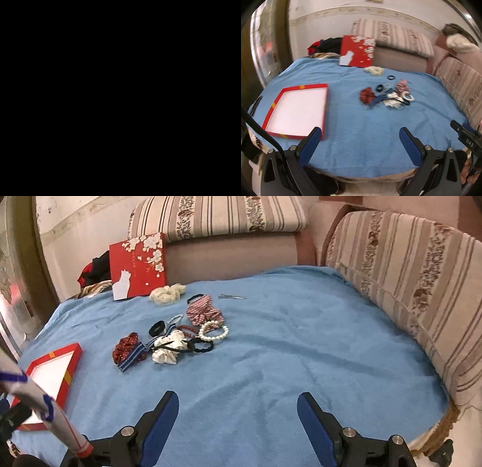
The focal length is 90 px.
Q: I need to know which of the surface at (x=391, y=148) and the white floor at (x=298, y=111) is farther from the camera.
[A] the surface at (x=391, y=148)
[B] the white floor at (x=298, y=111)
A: [B]
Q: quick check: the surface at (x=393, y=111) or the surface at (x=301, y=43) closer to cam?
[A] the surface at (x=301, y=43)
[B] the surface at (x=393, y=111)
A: [B]
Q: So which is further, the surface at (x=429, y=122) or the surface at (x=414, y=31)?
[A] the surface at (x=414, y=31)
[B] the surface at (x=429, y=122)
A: [A]
